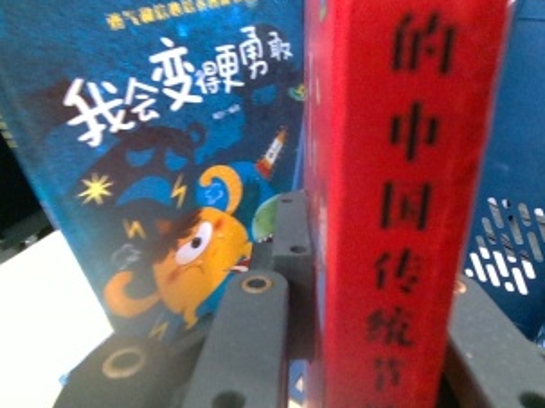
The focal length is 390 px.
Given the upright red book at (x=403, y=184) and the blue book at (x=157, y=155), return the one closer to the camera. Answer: Looking at the upright red book at (x=403, y=184) and the blue book at (x=157, y=155), the camera sits closer to the upright red book.
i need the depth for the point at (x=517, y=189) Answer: The point at (x=517, y=189) has a depth from the camera of 0.271m.
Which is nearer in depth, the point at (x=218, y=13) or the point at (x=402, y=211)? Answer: Of the point at (x=402, y=211) and the point at (x=218, y=13), the one nearer the lens is the point at (x=402, y=211).
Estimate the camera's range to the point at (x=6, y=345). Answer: The distance from the camera to the point at (x=6, y=345) is 0.378m.
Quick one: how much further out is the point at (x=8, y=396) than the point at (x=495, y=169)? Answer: Along the viewing axis, the point at (x=8, y=396) lies beyond the point at (x=495, y=169) by 0.065m.
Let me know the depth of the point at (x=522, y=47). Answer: Looking through the camera, the point at (x=522, y=47) is about 0.229m away.
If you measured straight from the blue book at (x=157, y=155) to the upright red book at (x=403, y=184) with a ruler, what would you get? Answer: The blue book at (x=157, y=155) and the upright red book at (x=403, y=184) sit about 0.219m from each other.
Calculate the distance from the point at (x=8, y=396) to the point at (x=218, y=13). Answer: Measured point to point, the point at (x=8, y=396) and the point at (x=218, y=13) are 0.348m apart.
